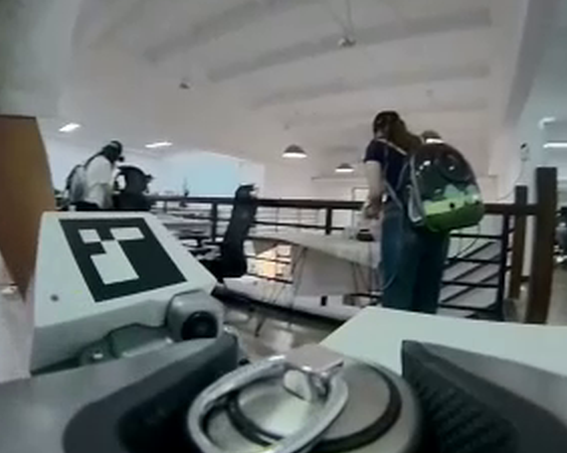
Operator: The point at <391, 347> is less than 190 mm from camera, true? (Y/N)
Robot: N
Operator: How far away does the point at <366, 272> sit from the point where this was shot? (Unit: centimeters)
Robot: 214.7 cm or so.
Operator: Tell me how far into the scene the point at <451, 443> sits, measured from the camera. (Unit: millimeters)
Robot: Approximately 71 mm.
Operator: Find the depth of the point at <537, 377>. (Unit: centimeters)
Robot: Roughly 6.2 cm.
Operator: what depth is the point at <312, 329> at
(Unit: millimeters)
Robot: 2593 mm.
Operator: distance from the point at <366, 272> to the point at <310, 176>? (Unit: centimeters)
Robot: My estimate is 382.2 cm.
